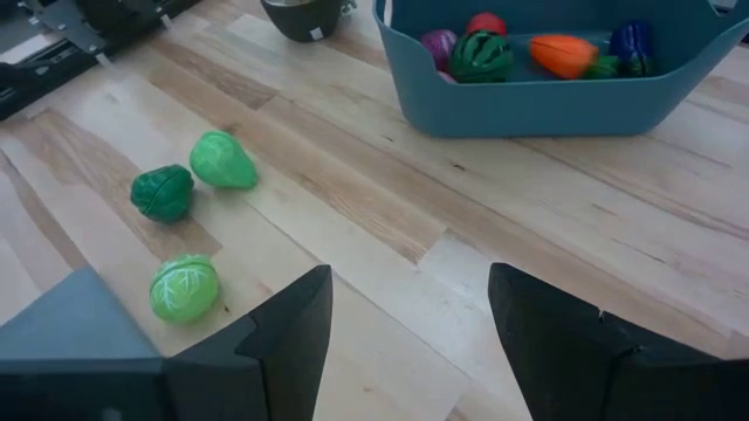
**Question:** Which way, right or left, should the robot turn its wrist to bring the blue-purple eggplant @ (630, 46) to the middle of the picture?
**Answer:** right

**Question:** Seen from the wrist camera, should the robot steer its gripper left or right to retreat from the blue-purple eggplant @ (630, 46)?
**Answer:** left

